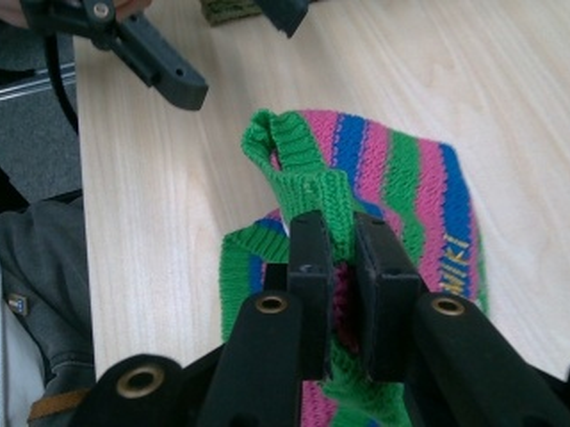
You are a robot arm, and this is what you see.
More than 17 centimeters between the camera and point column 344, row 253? no
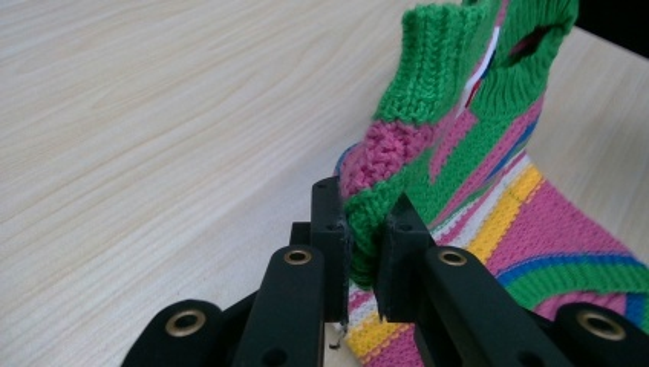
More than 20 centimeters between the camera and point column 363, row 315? no
